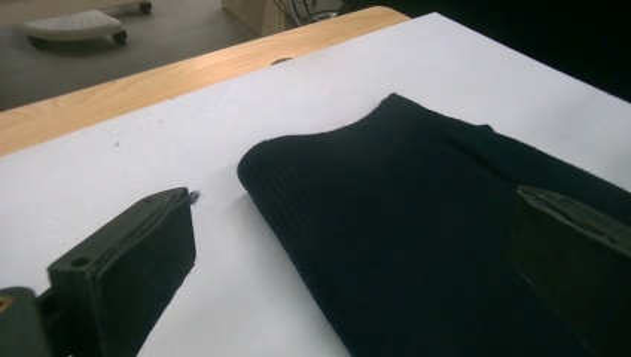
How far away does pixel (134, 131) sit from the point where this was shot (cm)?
27.1 centimetres
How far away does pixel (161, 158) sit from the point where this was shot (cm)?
25.3 centimetres
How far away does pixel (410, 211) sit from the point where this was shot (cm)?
21.4 centimetres
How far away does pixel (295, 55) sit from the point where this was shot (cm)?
40.8 centimetres
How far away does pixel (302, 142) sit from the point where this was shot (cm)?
22.0 centimetres
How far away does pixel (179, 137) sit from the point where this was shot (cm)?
27.0 centimetres
